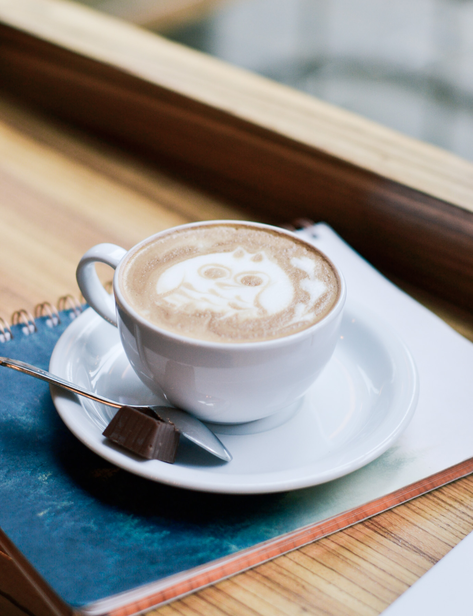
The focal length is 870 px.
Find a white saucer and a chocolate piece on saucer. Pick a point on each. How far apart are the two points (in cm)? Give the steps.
White saucer: at (259, 446), depth ≈ 38.0 cm
Chocolate piece on saucer: at (144, 434), depth ≈ 34.7 cm
Gap in the image plane ≈ 4.8 cm
Depth gap = 38.0 - 34.7 = 3.3 cm
Total distance = √(gap in the image plane² + depth gap²) = √(4.8² + 3.3²) = 5.8 cm
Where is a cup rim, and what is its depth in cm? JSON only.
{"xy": [229, 345], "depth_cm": 35.0}
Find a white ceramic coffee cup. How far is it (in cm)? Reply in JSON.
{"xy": [208, 361], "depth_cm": 35.4}
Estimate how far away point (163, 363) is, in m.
0.37
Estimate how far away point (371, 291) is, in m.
0.50
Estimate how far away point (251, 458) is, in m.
0.37
